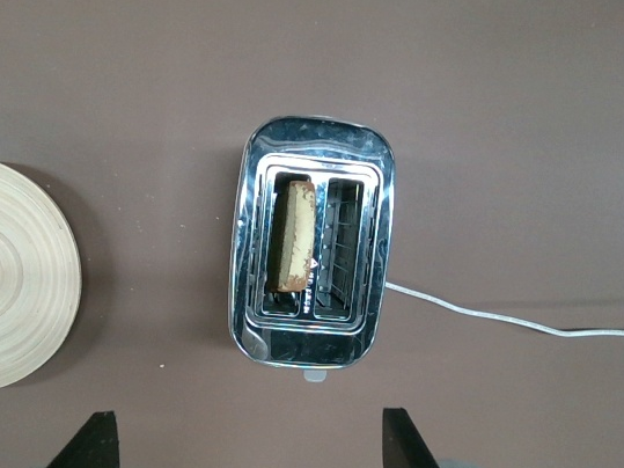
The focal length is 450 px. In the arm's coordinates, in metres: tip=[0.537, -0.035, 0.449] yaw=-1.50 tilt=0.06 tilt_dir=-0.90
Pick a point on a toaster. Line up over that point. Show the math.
Toaster: at (315, 195)
Going straight down, the gripper lands at: (251, 292)
Gap right in the image ≈ 0.059 m
Gap up in the image ≈ 0.093 m
Image right, in the arm's axes = (cos(yaw), sin(yaw)) = (cos(-1.50), sin(-1.50)) = (0.071, -0.997)
Image up, in the arm's axes = (-sin(yaw), cos(yaw)) = (0.997, 0.071)
Move = gap right × image right + gap up × image up = 0.059 × (0.071, -0.997) + 0.093 × (0.997, 0.071) = (0.097, -0.052) m
New position = tip + move = (0.537, -0.035) + (0.097, -0.052) = (0.634, -0.087) m
Length of the move = √(0.097² + (-0.052)²) = 0.110 m
Lined up before the move (within 0.02 m)? 0.110 ≥ 0.02, so no
